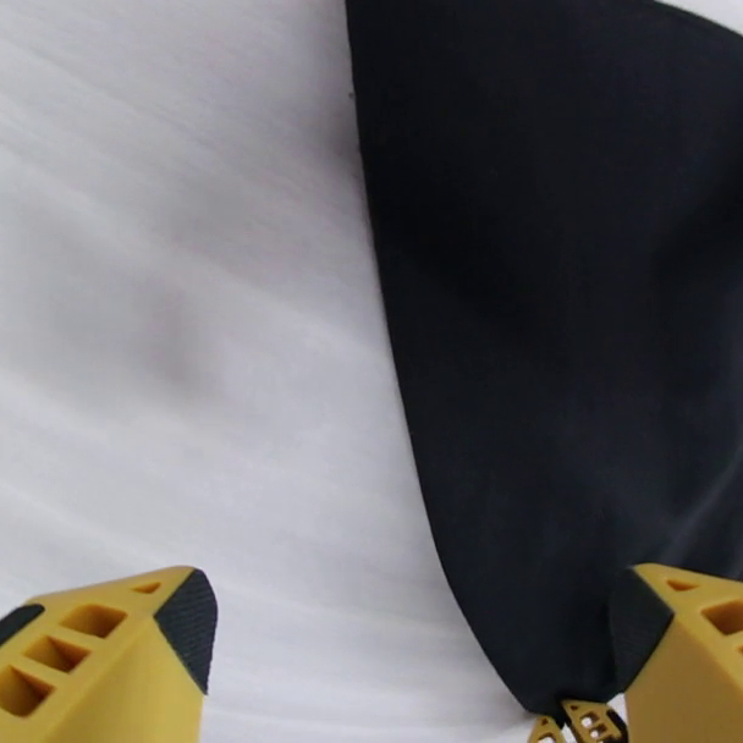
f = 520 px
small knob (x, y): No small knob in view.
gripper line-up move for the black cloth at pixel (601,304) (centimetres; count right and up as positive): [6, 3]
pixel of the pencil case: Can't see any pencil case.
